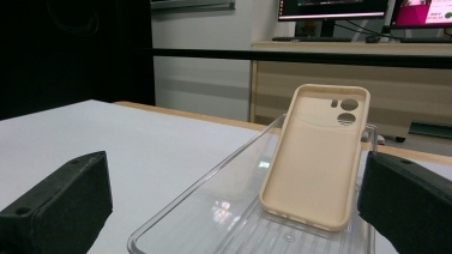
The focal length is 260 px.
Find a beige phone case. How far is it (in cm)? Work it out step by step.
Location: (318, 159)
Opposite edges: (277, 147), (358, 161)
Apparent size = √((358 − 277)² + (161 − 147)²) = 82 px
Physical size ≈ 7.8 cm
Depth = focal length × physical size / apparent size = 260 × 7.8 / 82 = 24.7 cm
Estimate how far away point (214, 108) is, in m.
1.715
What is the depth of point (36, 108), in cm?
132.2
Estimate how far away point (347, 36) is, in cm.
162.3
